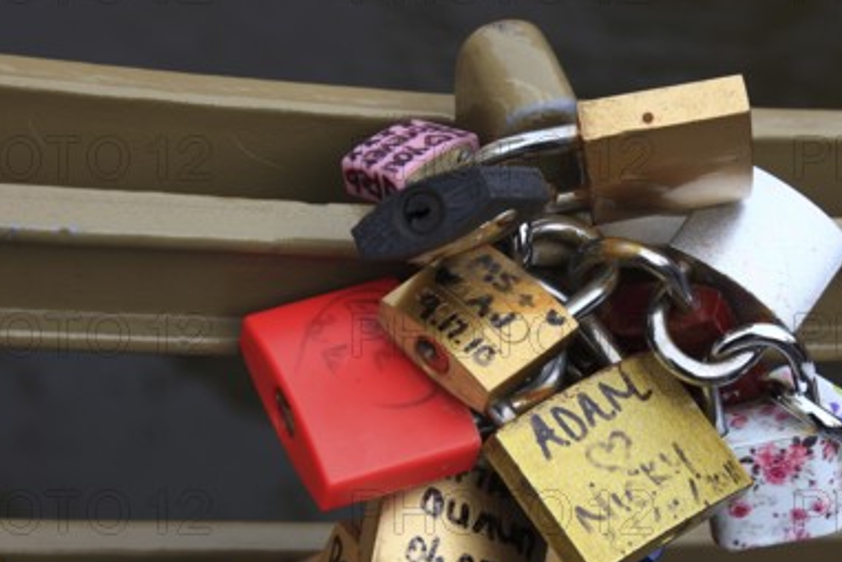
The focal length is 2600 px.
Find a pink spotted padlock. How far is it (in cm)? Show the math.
Position in the image: (781, 481)
Edge pixels: (772, 399), (785, 543)
Apparent size = √((785 - 772)² + (543 - 399)²) = 145 px
True size ≈ 3.1 cm
Depth = focal length × true size / apparent size = 2600 × 3.1 / 145 = 55.6 cm
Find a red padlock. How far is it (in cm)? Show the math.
Position in the image: (352, 399)
Edge pixels: (259, 313), (434, 479)
Apparent size = √((434 - 259)² + (479 - 313)²) = 241 px
True size ≈ 4.8 cm
Depth = focal length × true size / apparent size = 2600 × 4.8 / 241 = 51.8 cm
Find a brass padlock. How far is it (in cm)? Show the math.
Position in the image: (653, 149)
Edge pixels: (478, 162), (750, 140)
Apparent size = √((750 - 478)² + (162 - 140)²) = 273 px
True size ≈ 5.4 cm
Depth = focal length × true size / apparent size = 2600 × 5.4 / 273 = 51.4 cm
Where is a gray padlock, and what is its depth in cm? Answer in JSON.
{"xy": [754, 248], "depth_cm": 53.4}
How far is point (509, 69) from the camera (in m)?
0.538
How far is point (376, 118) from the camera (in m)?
0.553
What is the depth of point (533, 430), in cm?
51.9
